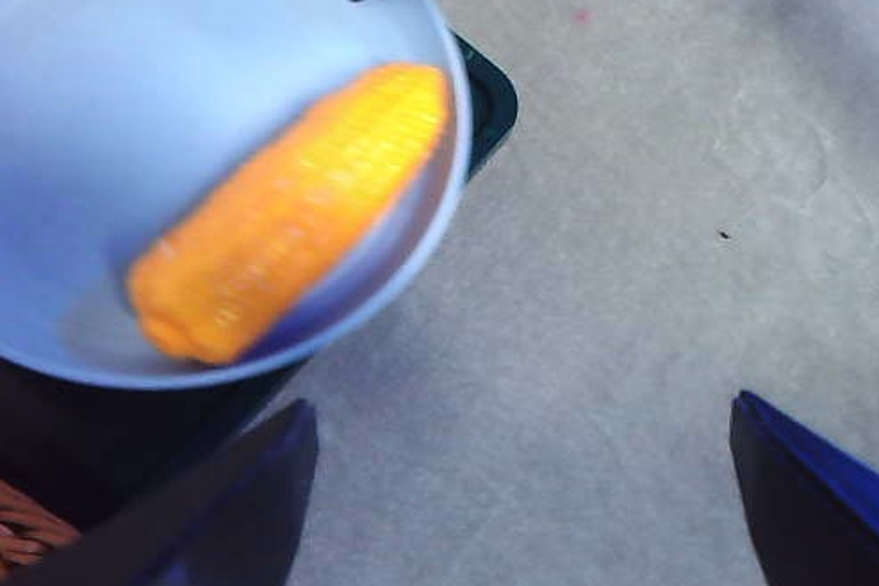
real length of the corn (centimetres) = 15
the corn width (real) (centimetres) = 5
viewer distance to the corn (centimetres) = 28
